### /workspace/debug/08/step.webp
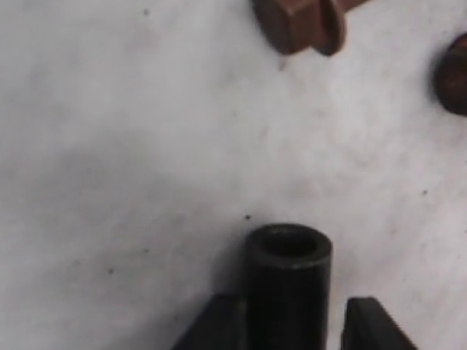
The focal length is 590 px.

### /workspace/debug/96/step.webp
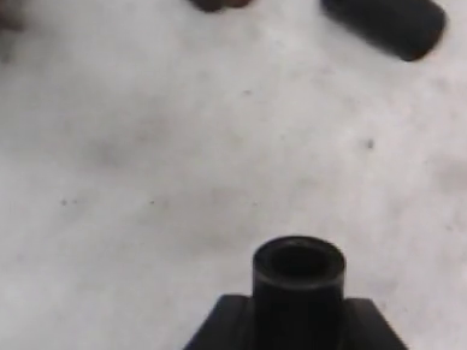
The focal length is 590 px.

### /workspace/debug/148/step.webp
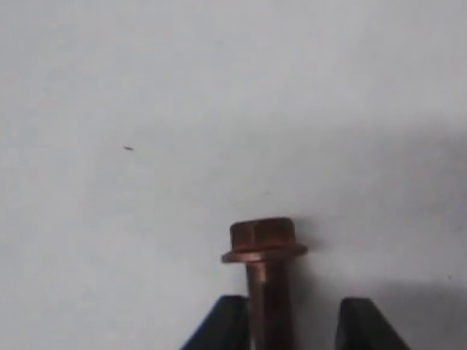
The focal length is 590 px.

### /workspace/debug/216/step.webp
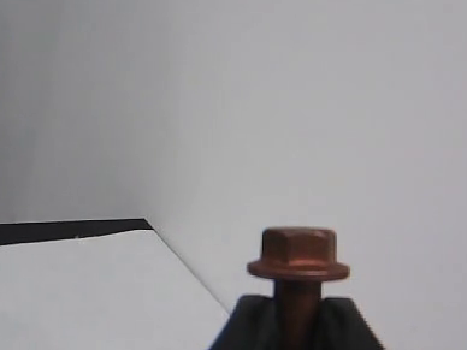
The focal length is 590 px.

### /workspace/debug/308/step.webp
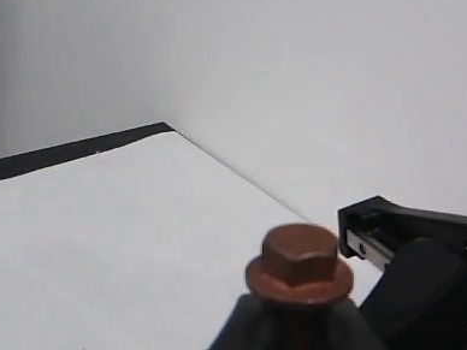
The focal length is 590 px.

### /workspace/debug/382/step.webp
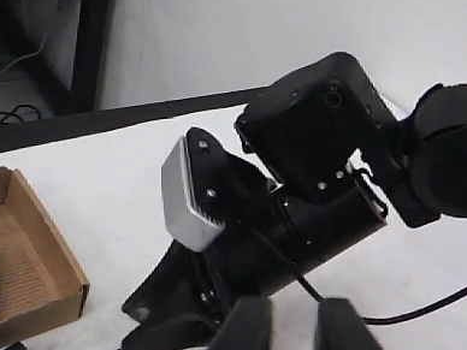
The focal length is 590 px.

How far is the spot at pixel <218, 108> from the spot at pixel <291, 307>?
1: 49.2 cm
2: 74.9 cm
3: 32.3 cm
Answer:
3
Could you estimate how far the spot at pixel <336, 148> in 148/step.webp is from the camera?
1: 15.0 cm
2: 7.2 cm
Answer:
1
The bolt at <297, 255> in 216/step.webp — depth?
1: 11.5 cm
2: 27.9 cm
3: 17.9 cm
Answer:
1
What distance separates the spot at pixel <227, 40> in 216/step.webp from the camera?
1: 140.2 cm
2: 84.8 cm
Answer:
2
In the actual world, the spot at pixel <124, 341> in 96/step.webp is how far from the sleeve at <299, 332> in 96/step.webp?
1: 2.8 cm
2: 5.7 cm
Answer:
2
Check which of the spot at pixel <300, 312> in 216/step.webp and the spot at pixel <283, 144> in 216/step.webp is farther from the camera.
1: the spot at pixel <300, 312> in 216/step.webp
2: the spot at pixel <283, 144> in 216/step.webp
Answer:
2
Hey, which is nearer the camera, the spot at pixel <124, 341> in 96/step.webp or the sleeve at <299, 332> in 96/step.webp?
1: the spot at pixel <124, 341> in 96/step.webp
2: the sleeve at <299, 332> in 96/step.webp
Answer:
2
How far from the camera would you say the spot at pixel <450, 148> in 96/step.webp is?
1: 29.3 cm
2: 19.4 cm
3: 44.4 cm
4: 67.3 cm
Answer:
2
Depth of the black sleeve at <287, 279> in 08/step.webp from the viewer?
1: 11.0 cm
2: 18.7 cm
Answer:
1
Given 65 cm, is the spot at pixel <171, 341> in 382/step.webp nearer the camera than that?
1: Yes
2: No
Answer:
1
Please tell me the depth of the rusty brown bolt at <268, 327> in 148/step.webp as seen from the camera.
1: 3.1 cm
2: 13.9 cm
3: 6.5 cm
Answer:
2
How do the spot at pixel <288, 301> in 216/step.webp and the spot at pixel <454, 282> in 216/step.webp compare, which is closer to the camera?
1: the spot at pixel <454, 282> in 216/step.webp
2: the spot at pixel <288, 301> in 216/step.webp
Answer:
2
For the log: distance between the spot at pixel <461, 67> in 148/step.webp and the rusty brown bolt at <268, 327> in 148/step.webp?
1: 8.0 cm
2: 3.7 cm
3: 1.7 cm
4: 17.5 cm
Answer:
1
